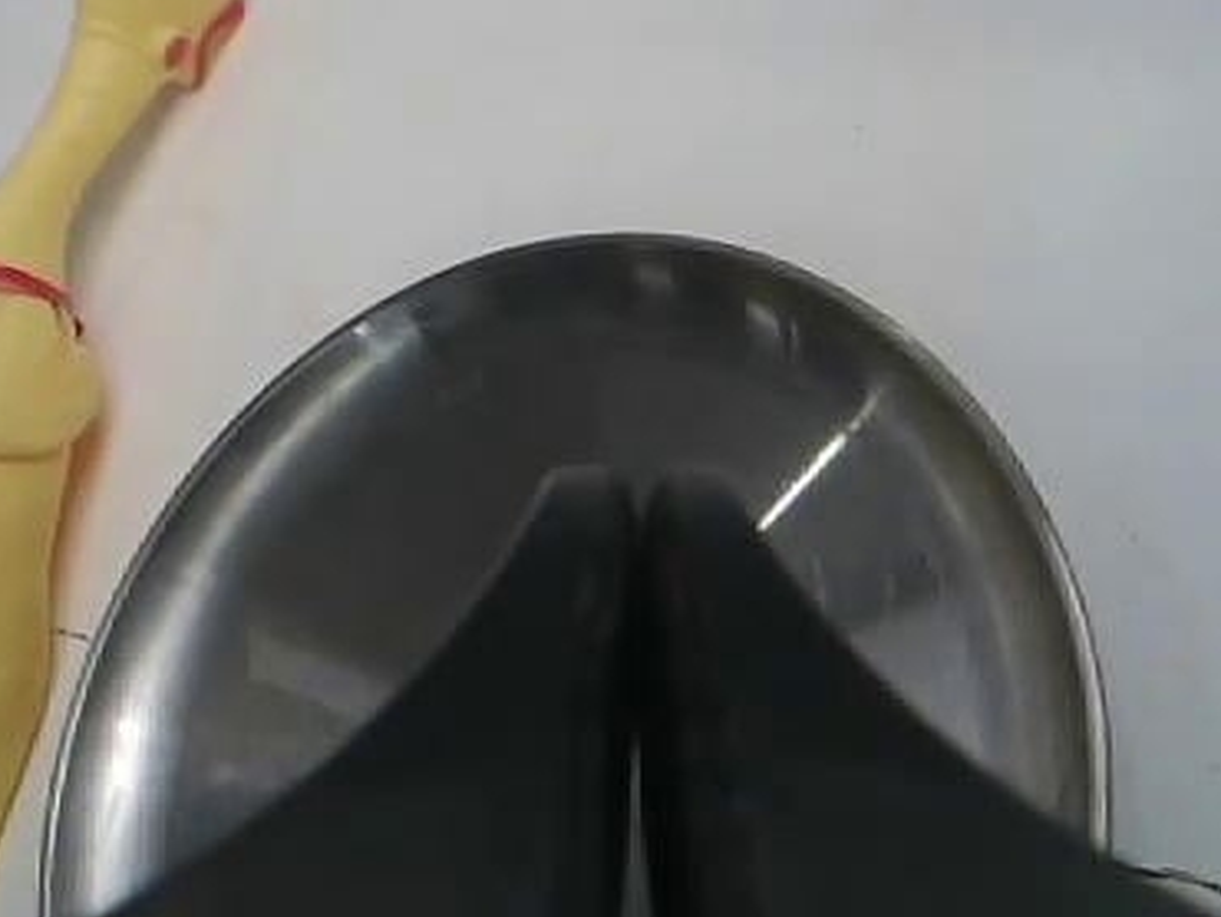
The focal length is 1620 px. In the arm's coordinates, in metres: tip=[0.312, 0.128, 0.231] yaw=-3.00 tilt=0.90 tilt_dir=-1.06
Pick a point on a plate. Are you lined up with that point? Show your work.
Plate: at (552, 364)
Where the gripper would land, going straight down: (1107, 912)
Offset right in the picture ≈ -0.129 m
Offset up in the picture ≈ 0.137 m
Picture right, in the arm's axes = (cos(yaw), sin(yaw)) = (cos(-3.00), sin(-3.00)) = (-0.990, -0.141)
Picture up, in the arm's axes = (-sin(yaw), cos(yaw)) = (0.141, -0.990)
Move = offset right × picture right + offset up × picture up = -0.129 × (-0.990, -0.141) + 0.137 × (0.141, -0.990) = (0.147, -0.117) m
Goal = tip + move = (0.312, 0.128) + (0.147, -0.117) = (0.459, 0.011) m
Distance to move = √(0.147² + (-0.117)²) = 0.188 m
Lined up (within 0.02 m)? 0.188 ≥ 0.02, so no
